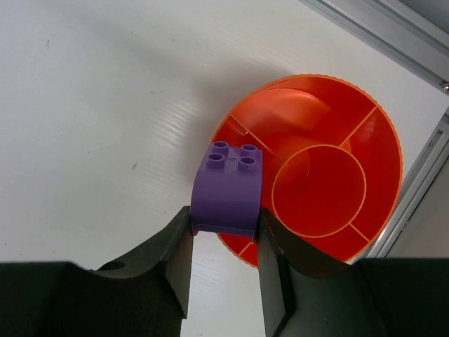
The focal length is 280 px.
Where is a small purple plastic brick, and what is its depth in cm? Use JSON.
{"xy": [225, 203], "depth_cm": 12.8}
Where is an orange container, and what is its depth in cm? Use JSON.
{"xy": [312, 129], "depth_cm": 25.6}
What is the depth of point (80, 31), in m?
0.25
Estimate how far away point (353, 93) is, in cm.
19.5
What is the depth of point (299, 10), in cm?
25.9
